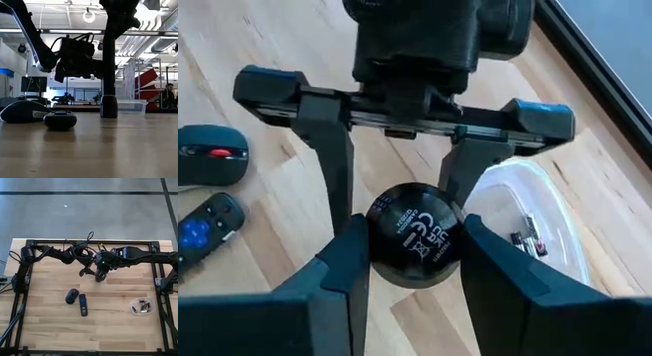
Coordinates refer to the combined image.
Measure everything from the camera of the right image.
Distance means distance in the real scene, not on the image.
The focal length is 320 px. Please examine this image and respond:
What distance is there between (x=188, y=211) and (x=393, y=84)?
0.810 ft

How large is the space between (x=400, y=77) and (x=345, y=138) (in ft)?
0.129

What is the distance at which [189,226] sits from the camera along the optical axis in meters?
0.254

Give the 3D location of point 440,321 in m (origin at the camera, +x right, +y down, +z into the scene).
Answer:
(0.023, 0.131, 0.291)

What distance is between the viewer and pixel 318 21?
320 mm

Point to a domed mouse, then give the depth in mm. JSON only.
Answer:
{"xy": [193, 155], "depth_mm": 258}

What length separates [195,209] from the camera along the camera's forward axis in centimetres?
25.9

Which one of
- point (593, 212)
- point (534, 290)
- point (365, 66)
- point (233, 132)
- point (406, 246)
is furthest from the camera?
point (593, 212)

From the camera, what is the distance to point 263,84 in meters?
0.148

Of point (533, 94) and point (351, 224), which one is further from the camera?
point (533, 94)

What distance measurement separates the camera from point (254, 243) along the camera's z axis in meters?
0.281

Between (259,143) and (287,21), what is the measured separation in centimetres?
13.2

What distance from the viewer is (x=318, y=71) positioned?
0.312m

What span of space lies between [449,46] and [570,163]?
0.239 m

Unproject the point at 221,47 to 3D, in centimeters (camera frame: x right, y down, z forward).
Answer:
(-19.7, -13.2, 30.7)

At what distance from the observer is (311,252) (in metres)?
0.288

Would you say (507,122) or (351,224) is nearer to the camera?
(351,224)

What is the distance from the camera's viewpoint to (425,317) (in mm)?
289
